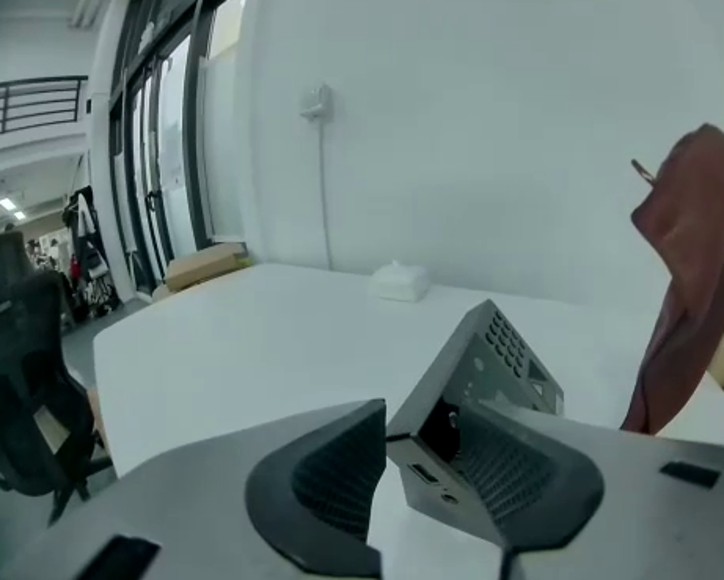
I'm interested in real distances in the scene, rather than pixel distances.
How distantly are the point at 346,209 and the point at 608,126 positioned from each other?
704mm

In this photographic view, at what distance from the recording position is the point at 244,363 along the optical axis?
0.338m

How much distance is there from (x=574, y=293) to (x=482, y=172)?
37.6 cm

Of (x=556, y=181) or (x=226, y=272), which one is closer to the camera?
(x=556, y=181)

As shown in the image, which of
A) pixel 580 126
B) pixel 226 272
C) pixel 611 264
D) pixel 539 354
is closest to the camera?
pixel 539 354

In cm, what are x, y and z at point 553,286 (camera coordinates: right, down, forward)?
(46.1, -0.7, 45.5)

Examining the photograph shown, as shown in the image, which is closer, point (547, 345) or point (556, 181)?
point (547, 345)

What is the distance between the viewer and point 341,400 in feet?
0.842

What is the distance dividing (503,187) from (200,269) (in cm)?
94.7

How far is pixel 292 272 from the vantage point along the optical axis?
0.748 m

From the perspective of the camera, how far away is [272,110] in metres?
0.684

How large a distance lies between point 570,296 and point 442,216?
15.27 inches

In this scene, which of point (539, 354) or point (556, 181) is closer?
point (539, 354)

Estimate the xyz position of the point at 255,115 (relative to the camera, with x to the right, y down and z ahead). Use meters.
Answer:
(-0.402, -0.596, 0.719)

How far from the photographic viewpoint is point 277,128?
69.8cm

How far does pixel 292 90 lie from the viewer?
24.70 inches

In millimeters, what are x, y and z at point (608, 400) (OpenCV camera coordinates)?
(263, 128, 158)

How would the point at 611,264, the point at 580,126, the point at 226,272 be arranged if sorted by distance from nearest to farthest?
the point at 580,126
the point at 611,264
the point at 226,272

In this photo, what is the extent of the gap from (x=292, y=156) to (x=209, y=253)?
1.593 ft

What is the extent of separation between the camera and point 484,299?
43.7 centimetres

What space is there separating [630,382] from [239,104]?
124.8 cm

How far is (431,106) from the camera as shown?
0.466 metres

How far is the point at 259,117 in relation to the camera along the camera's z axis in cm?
71.3
